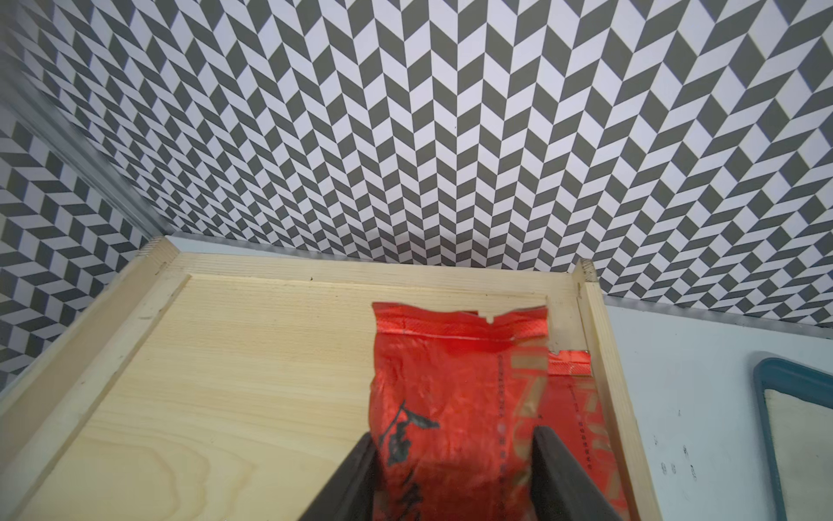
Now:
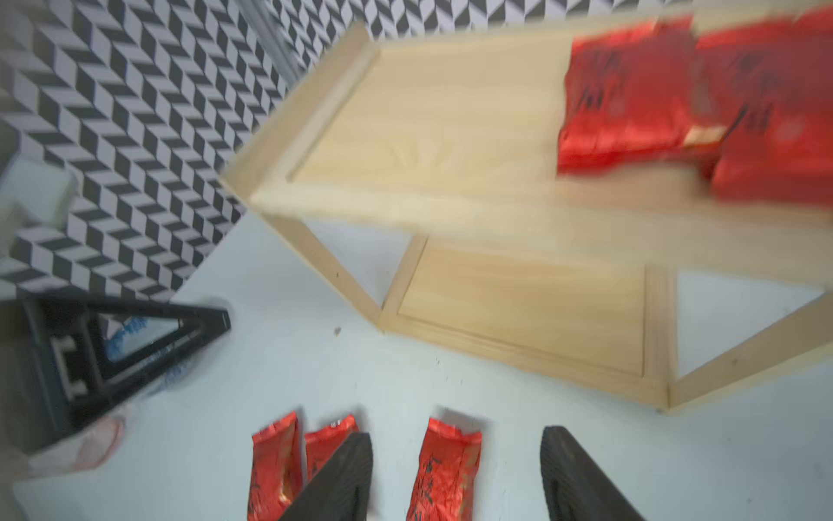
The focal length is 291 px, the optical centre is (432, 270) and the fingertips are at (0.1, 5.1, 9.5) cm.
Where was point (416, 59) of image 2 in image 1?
[233, 297]
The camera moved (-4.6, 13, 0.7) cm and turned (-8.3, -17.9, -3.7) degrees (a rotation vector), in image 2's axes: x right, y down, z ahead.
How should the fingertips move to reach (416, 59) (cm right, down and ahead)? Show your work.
Same point in image 1: (233, 297)
Lens distortion: small, but non-square pixels can throw off triangulation
Depth ≈ 23.1 cm
Right of the camera ≈ -1.3 cm
Down from the camera ≈ -15.7 cm
Offset = (right, down, depth) - fingertips = (-1.3, -15.7, 23.1) - (0.1, 5.1, 9.5) = (-1.4, -20.8, 13.6) cm
Would closing now pinch that exact spot? no
